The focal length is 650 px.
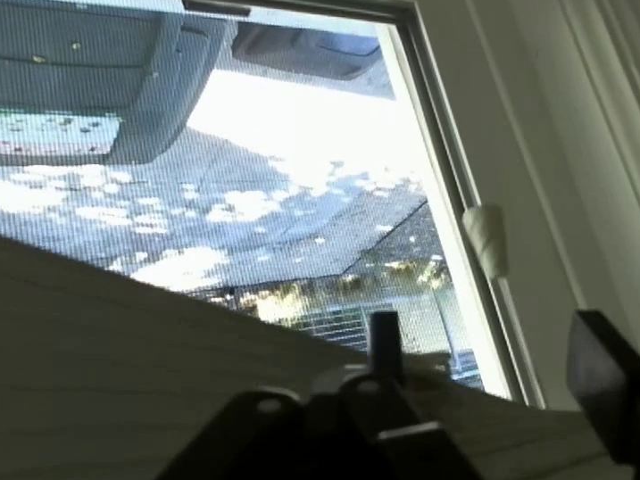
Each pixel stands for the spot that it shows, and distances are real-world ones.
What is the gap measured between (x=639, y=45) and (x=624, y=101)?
29mm

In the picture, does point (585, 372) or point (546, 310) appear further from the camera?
point (546, 310)

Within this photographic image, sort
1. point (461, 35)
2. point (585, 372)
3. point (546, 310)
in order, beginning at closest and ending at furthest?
point (585, 372)
point (546, 310)
point (461, 35)

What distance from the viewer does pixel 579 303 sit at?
275mm

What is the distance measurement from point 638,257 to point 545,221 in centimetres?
4.2

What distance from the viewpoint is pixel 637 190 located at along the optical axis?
0.277 m

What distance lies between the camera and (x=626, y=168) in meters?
0.281

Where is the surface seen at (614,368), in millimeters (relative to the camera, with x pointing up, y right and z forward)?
(-28, 64, 136)

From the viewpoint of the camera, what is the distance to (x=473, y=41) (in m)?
0.318

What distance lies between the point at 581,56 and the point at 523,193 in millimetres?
71

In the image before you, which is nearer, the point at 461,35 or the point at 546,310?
the point at 546,310

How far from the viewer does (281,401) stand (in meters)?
0.119

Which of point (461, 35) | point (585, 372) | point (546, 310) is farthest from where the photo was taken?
point (461, 35)

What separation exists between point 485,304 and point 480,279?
0.038ft

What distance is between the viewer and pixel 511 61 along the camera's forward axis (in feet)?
1.036

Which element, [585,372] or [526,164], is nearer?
[585,372]

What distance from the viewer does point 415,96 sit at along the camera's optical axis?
31.8 centimetres

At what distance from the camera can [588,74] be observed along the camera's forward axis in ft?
0.974

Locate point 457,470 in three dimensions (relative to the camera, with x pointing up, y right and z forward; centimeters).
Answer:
(-3.3, 2.0, 9.1)

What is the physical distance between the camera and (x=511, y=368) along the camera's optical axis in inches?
10.62

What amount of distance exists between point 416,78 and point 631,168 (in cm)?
10.9

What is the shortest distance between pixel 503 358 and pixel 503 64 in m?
0.142

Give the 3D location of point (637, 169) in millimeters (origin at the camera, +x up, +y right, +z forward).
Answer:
(31, 139, 278)
